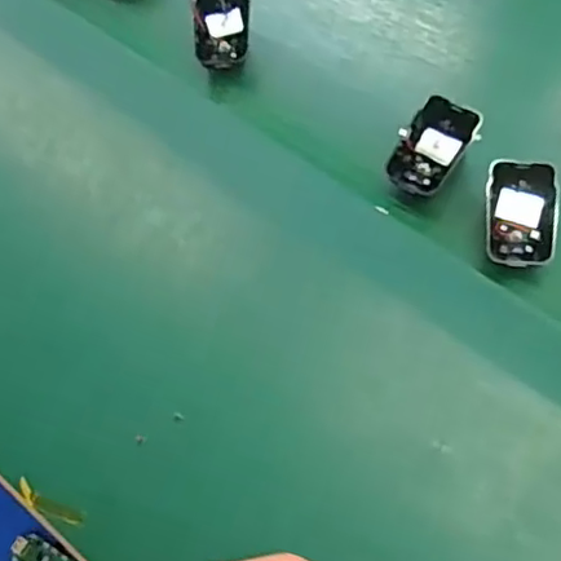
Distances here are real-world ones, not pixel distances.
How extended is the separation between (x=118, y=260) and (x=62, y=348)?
0.239ft

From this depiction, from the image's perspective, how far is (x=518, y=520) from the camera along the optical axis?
392 millimetres

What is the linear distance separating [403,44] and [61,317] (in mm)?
345

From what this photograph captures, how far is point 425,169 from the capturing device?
1.669 feet

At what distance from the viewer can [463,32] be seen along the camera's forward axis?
1.971 feet

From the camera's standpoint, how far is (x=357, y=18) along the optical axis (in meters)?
0.613

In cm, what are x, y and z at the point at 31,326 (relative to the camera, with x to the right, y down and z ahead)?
(-17.0, 3.3, 49.2)

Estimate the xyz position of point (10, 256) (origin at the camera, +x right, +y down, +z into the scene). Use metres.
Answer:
(-0.192, -0.016, 0.519)

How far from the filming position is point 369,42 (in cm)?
59.6

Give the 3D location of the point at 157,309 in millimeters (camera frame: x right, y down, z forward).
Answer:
(-84, 21, 492)

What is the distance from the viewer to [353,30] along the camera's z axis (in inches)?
23.84

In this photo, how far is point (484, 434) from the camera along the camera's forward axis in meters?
0.415

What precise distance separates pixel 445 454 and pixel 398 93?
0.289 m

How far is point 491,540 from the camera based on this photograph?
1.288ft

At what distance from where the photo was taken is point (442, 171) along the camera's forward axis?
1.653 feet
